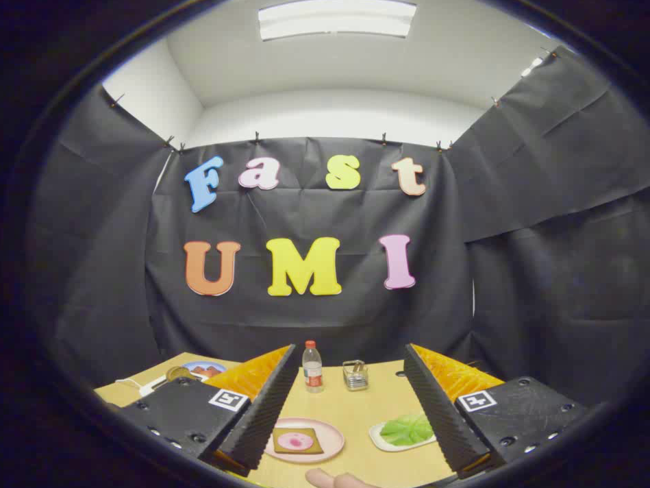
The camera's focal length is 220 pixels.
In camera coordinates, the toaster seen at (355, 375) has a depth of twenty-four inches.
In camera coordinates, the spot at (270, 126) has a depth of fifty inches.
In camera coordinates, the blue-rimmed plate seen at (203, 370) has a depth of twenty-four inches.
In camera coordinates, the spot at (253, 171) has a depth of forty-five inches.
